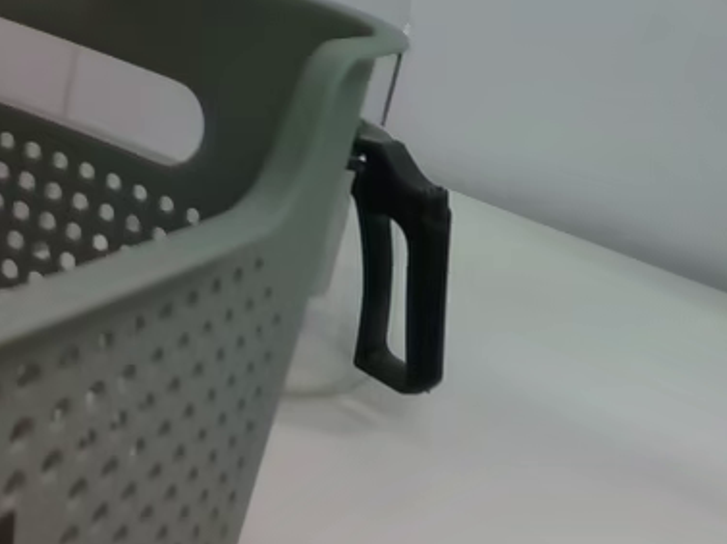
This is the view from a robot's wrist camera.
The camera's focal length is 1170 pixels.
Input: What's the biggest dimension of the black handle at (394, 191) in centimetres?
Output: 11.0 cm
